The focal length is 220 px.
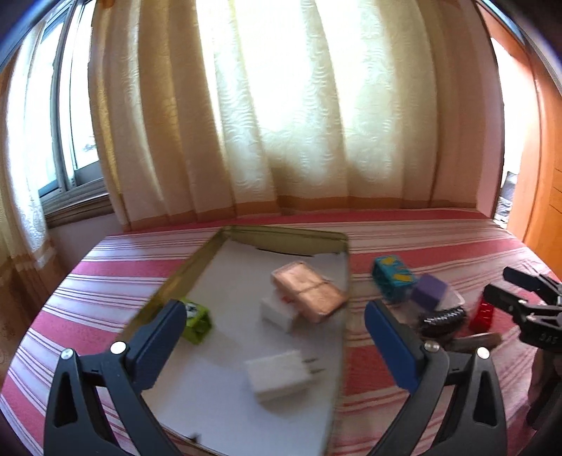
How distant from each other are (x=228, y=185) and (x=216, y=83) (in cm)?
21.5

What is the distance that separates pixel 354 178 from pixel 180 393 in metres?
0.494

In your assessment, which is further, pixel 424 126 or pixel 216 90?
pixel 424 126

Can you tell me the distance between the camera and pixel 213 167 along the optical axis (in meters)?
0.406

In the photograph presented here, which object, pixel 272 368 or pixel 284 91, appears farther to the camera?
pixel 284 91

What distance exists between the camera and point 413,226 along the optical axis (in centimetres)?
40.4

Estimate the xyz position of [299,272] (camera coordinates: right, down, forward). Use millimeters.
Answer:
(26, 34, 226)

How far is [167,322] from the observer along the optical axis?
84 mm

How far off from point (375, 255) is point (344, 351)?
0.195 meters

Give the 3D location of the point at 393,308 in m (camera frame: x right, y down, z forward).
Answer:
(0.145, 0.084, 0.224)

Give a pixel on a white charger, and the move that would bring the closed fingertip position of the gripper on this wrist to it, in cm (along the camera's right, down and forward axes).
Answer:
(277,375), offset (0.2, 7.2, 1.4)

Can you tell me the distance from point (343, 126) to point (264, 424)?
50.6 cm

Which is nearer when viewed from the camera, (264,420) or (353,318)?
(264,420)

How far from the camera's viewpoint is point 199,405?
135 millimetres

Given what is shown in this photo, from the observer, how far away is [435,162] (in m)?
0.413

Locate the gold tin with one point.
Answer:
(288, 236)

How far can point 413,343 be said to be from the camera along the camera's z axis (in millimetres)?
65

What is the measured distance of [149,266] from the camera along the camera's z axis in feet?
1.096

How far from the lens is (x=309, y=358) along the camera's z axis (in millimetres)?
179
